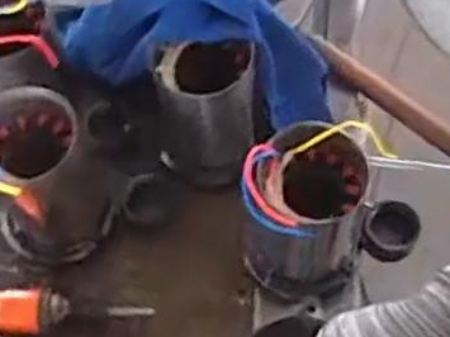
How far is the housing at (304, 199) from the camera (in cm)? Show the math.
Edges: (304, 121), (304, 296)
True span ≈ 15.7 cm
Span in the image = 296 − 121 = 175 px
Focal length ≈ 790 px
Depth = focal length × true span ÷ span in the image = 790 × 15.7 ÷ 175 = 70.9 cm
